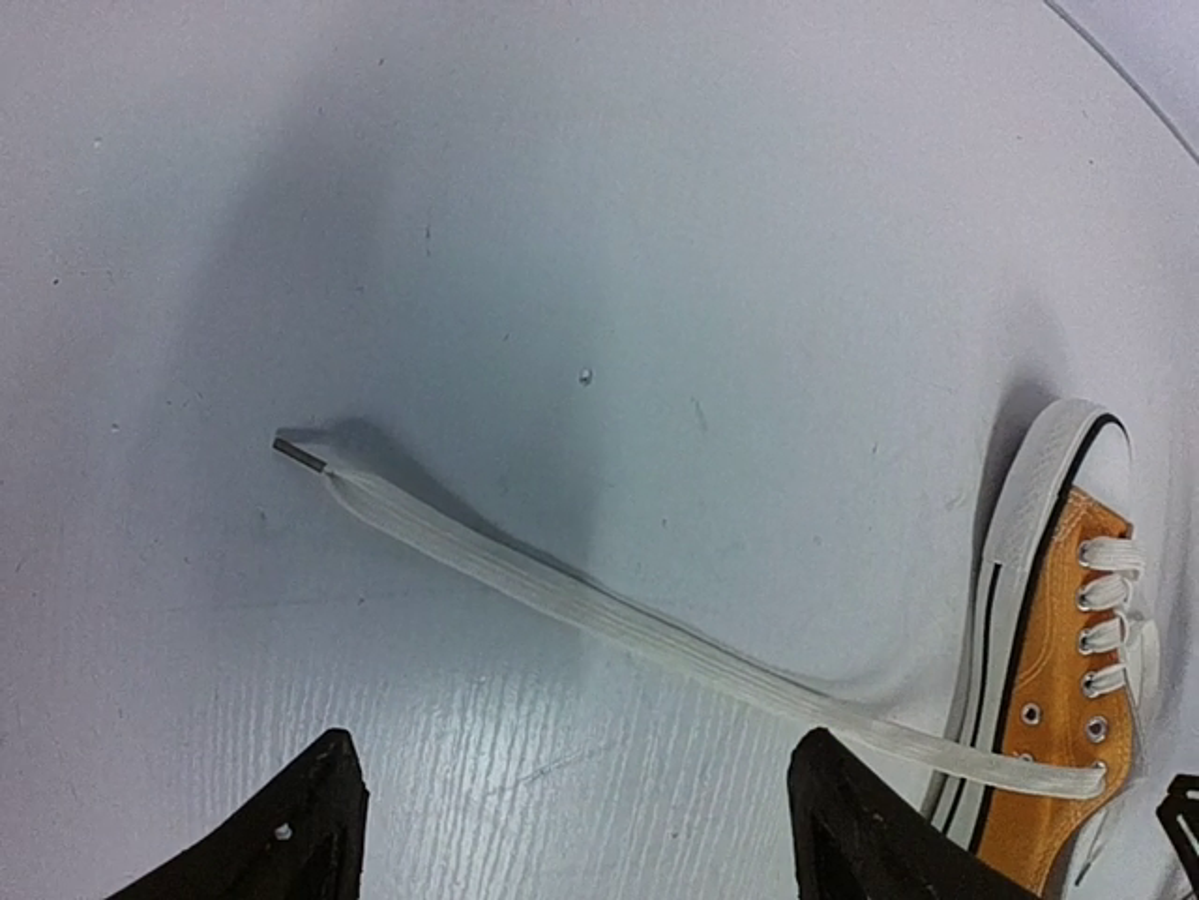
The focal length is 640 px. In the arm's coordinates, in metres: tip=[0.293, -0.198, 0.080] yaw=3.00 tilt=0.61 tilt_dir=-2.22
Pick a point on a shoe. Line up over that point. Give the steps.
Shoe: pixel (1059, 666)
Going straight down, the gripper lands at: (492, 645)
Error right in the picture ≈ 0.198 m
Error up in the picture ≈ -0.028 m
Picture right, in the arm's axes = (cos(yaw), sin(yaw)) = (cos(3.00), sin(3.00)) = (-0.990, 0.141)
Picture up, in the arm's axes = (-sin(yaw), cos(yaw)) = (-0.141, -0.990)
Move = error right · picture right + error up · picture up = 0.198 · (-0.990, 0.141) + (-0.028) · (-0.141, -0.990) = (-0.192, 0.056) m
Goal = tip + move = (0.293, -0.198) + (-0.192, 0.056) = (0.101, -0.142) m
Distance to move = √((-0.192)² + 0.056²) = 0.200 m
Lined up already (within 0.02 m)? 0.200 ≥ 0.02, so no
